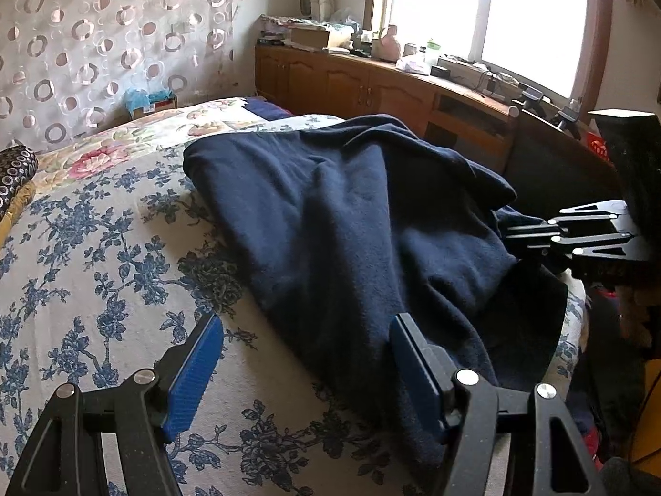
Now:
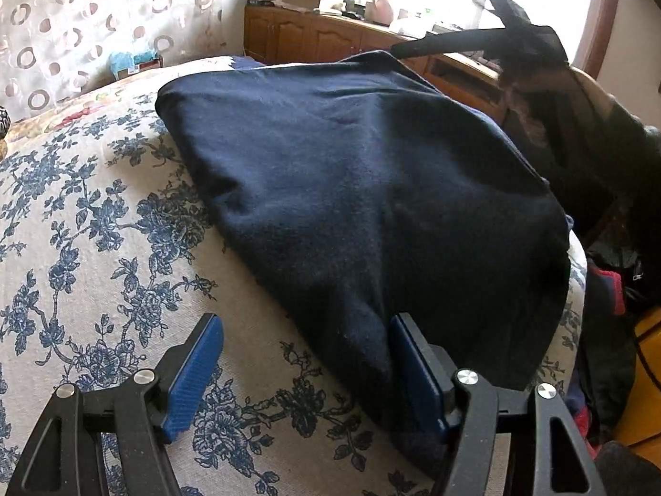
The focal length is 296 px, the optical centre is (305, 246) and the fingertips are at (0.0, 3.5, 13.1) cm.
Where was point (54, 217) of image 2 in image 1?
[96, 268]
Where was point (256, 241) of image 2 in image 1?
[276, 293]
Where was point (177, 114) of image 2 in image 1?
[204, 179]
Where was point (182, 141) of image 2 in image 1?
[216, 203]
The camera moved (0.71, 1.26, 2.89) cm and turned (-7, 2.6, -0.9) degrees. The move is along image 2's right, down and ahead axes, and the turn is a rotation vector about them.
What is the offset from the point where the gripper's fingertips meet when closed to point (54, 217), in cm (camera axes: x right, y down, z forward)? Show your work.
Same point in image 1: (96, 268)
Lens distortion: too large to triangulate
Depth ≈ 15.3 cm
Right of the camera ≈ -17.9 cm
Down from the camera ≈ -2.1 cm
Offset = (right, down, depth) - fingertips = (-17.9, -2.1, 15.3) - (0.0, 3.5, 13.1) = (-17.9, -5.6, 2.2) cm
Would the fingertips close on that exact spot? no
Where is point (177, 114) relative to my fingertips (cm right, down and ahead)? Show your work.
Same point in image 1: (204, 179)
Lens distortion: too large to triangulate
Depth ≈ 20.2 cm
Right of the camera ≈ -10.2 cm
Down from the camera ≈ -10.5 cm
Offset = (right, down, depth) - fingertips = (-10.2, -10.5, 20.2) - (0.0, 3.5, 13.1) = (-10.2, -14.0, 7.1) cm
Would the fingertips close on that exact spot? no
